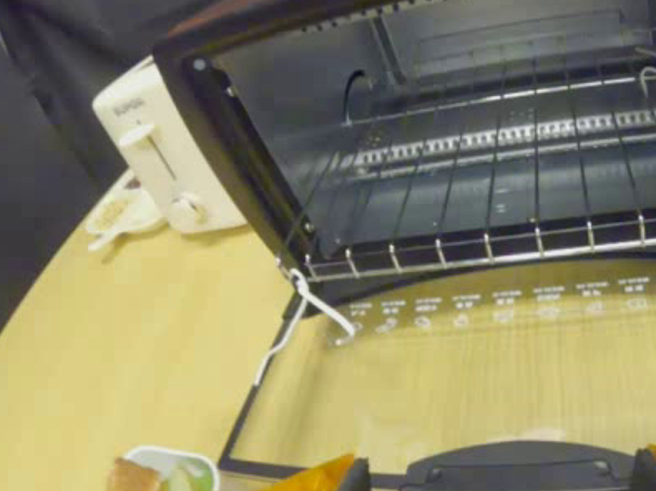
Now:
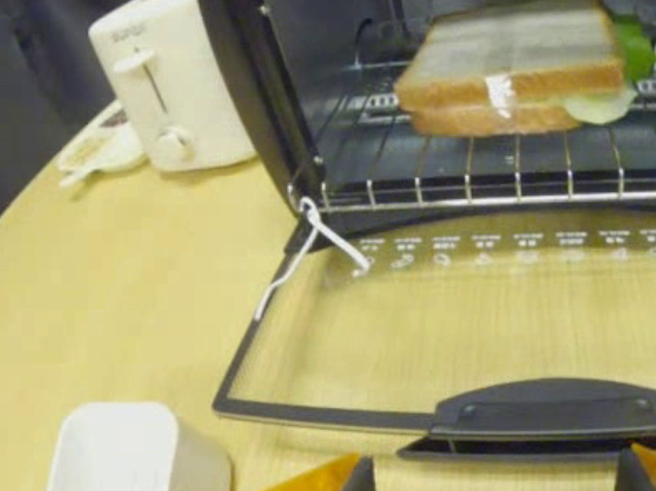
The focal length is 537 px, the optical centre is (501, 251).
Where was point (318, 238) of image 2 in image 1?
[308, 306]
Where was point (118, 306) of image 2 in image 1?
[147, 365]
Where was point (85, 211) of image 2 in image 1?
[114, 273]
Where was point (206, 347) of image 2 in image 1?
[224, 405]
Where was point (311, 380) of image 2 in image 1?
[312, 440]
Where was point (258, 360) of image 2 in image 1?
[258, 423]
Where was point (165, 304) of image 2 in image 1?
[187, 364]
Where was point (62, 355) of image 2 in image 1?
[99, 412]
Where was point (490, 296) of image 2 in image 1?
[481, 351]
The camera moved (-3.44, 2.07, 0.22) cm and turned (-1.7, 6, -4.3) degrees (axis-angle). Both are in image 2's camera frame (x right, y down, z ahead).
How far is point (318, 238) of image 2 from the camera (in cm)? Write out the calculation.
Match in image 1: (308, 306)
Lens distortion: too large to triangulate
Estimated depth: about 26.2 cm
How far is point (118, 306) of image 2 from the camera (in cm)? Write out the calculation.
Match in image 1: (147, 365)
Lens distortion: too large to triangulate
Estimated depth: about 25.3 cm
